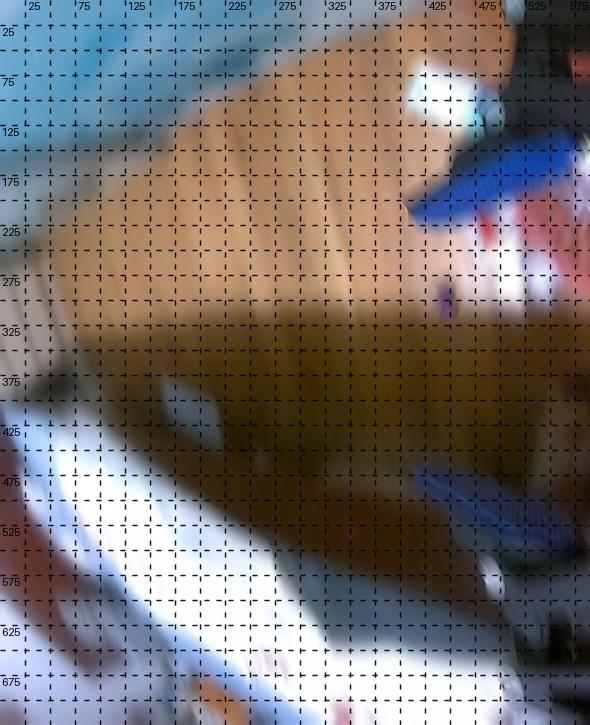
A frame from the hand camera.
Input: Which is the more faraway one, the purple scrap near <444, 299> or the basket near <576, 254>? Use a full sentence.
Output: Comparing the basket near <576, 254> and the purple scrap near <444, 299>, the more distant object is the purple scrap.
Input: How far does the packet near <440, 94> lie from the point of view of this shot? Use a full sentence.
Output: The z-distance from the camera to the packet near <440, 94> is 487 mm.
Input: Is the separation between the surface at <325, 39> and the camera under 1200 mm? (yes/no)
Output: yes
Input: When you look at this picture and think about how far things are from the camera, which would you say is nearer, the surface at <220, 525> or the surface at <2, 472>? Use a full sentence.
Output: Out of the surface at <220, 525> and the surface at <2, 472>, closest to the camera is the surface at <220, 525>.
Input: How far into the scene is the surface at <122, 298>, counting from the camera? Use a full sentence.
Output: From the viewpoint of this photo, the surface at <122, 298> is 1263 mm away.
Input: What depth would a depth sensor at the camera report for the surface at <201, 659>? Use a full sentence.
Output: The surface at <201, 659> sits 1383 mm from the camera.
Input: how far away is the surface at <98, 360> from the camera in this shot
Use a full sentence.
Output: The scene depth at the surface at <98, 360> is 1591 mm.
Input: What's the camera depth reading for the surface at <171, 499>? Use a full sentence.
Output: Along the camera's viewing axis, the surface at <171, 499> is 546 mm out.
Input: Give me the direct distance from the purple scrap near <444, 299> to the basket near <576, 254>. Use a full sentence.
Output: The segment joining the purple scrap near <444, 299> and the basket near <576, 254> has a length of 311 mm.
